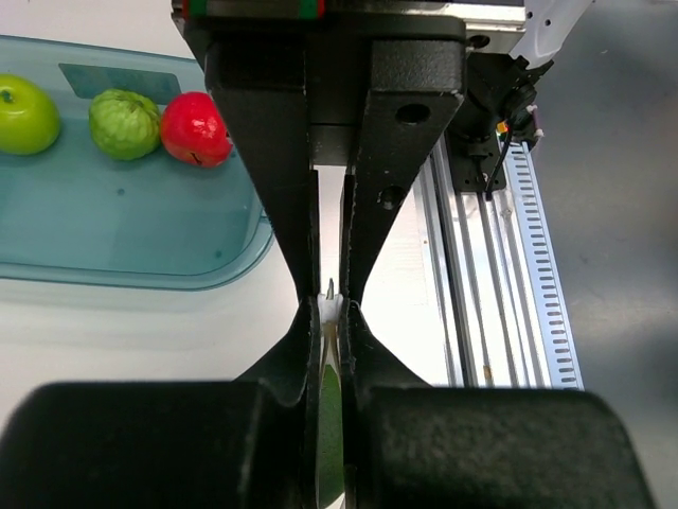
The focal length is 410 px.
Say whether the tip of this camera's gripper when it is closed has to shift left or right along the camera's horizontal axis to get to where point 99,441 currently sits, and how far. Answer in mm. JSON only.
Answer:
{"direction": "left", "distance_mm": 16}

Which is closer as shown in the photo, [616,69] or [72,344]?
[72,344]

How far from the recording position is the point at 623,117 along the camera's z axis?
599 mm

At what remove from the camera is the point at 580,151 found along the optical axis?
1.872 feet

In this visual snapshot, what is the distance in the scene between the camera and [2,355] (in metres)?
0.407

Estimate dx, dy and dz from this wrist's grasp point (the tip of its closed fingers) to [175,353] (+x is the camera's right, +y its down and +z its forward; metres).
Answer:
(-0.170, 0.080, 0.279)

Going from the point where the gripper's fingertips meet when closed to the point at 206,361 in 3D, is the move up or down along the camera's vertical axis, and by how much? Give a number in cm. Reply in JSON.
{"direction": "down", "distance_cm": 8.8}

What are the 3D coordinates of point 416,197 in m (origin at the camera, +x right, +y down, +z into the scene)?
(0.096, -0.076, 0.521)

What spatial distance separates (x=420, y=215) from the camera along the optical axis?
20.20 inches

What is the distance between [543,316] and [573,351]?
0.052 metres

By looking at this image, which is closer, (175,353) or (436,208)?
(175,353)

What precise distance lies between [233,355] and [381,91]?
1.295 feet

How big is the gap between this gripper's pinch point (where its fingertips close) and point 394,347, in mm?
326

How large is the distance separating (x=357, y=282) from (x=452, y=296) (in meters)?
0.367

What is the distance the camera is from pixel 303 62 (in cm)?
8.7

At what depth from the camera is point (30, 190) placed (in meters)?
0.454

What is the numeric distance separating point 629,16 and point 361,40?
2.693ft

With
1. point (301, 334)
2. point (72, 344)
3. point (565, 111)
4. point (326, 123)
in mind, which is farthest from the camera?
point (565, 111)

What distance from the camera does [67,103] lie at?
18.68 inches

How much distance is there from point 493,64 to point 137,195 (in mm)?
413

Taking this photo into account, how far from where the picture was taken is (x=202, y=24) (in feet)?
0.276

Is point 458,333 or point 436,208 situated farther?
point 436,208

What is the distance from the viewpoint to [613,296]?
510 millimetres

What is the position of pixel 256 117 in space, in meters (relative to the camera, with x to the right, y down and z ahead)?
(-0.019, -0.032, 0.095)

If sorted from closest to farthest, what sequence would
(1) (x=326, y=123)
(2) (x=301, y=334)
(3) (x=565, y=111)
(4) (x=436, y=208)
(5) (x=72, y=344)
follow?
(2) (x=301, y=334), (1) (x=326, y=123), (5) (x=72, y=344), (4) (x=436, y=208), (3) (x=565, y=111)

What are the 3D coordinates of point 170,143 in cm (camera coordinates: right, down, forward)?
(-18.2, -12.2, 43.9)

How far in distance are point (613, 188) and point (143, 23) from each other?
2.198 ft
